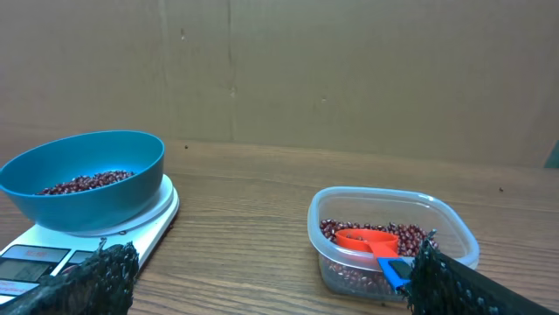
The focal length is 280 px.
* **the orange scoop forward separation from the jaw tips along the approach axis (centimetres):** 13.8
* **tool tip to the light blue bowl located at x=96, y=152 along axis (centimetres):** 29.6
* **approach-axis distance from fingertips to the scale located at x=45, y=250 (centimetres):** 16.4
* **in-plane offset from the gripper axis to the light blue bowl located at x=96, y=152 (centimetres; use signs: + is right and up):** [-26.2, -9.2]
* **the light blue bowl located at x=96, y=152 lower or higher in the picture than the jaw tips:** higher
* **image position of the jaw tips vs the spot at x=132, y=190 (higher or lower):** lower
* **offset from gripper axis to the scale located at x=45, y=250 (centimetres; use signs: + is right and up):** [-25.6, -15.2]
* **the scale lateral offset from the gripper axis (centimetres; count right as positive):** -25.6
